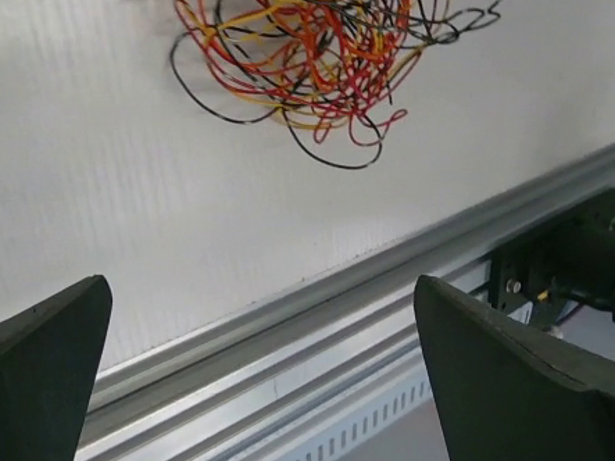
**Question:** For this image, is the camera closer to the surface at (196, 79) or not, when compared with the surface at (492, 113)?
**Answer:** yes

**Question:** What depth does the camera see the surface at (524, 252) at? Answer in cm. Number only.
**Answer:** 48.6

**Question:** From where the camera sits, does the surface at (424, 229) lie nearer than the surface at (282, 346)?
**Answer:** no

**Question:** what's the real distance the surface at (196, 79) to the surface at (282, 346)
Answer in cm. Number only.
**Answer:** 17.9

**Question:** Give me the range from the camera to the surface at (278, 433). Answer in cm. Number only.
**Answer:** 37.6

